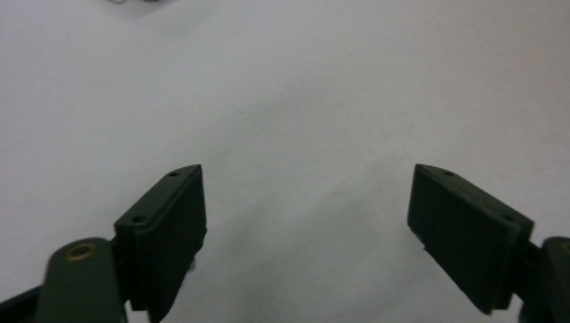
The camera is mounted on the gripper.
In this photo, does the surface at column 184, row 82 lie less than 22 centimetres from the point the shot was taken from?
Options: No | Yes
Yes

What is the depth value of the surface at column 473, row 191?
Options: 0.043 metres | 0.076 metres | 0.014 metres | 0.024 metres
0.076 metres

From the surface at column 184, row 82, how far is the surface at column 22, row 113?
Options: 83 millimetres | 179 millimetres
83 millimetres

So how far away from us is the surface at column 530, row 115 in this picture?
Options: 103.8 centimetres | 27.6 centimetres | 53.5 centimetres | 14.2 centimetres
14.2 centimetres

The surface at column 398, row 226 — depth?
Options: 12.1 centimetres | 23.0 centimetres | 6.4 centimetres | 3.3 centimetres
12.1 centimetres

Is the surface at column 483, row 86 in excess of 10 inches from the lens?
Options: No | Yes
No

